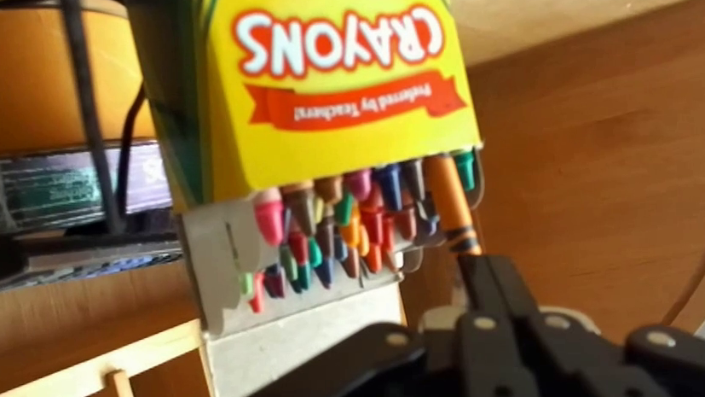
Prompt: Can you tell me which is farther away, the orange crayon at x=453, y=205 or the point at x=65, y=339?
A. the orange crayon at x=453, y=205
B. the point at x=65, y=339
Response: B

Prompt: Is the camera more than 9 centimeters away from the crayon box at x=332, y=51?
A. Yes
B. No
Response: A

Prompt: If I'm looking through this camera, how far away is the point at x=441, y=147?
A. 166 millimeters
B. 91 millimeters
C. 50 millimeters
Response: A

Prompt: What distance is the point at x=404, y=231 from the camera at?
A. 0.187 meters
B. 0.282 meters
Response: A

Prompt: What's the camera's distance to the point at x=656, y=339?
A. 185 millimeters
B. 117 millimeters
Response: B

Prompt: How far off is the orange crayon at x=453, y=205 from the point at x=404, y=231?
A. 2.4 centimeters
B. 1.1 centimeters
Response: A

